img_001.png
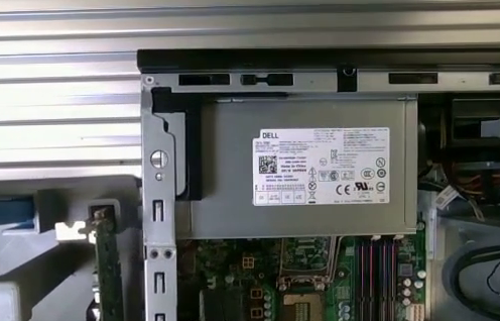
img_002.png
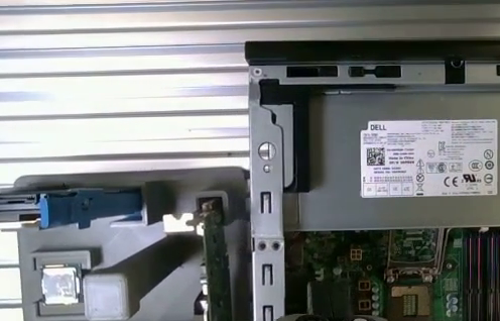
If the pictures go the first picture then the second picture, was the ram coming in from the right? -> No
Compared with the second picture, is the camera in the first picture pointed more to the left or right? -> Right
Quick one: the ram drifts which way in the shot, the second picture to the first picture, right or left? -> Left
